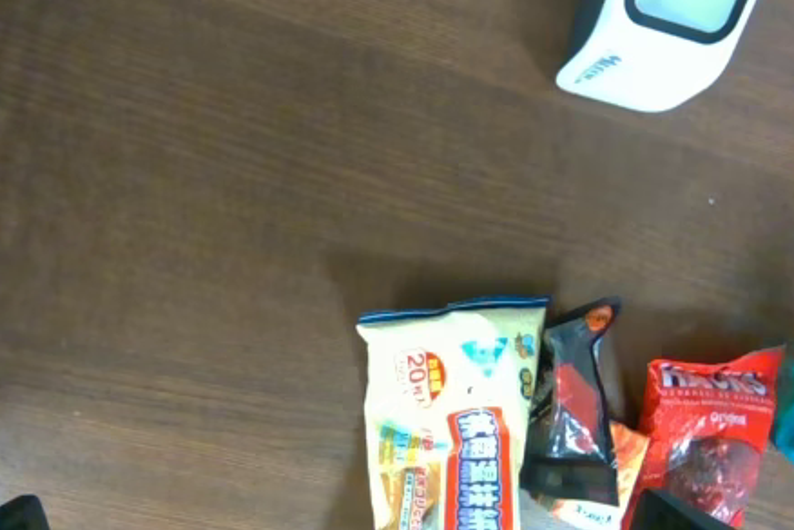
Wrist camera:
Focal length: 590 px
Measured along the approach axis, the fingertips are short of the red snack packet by 26 centimetres.
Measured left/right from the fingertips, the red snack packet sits 25 centimetres right.
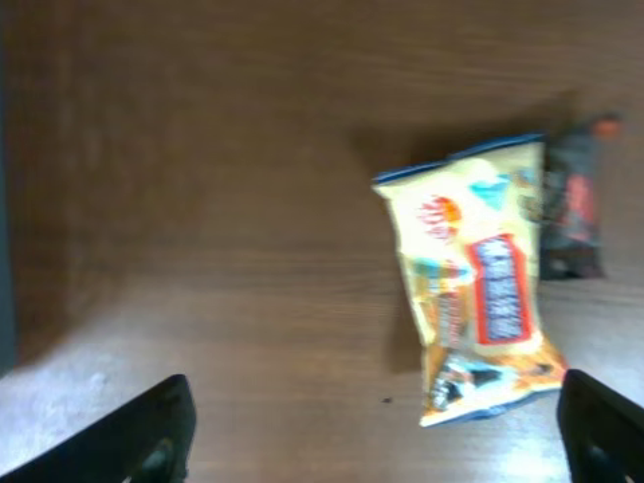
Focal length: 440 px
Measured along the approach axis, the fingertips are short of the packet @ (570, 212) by 24 centimetres.
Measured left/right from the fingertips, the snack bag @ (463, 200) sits 6 centimetres right.
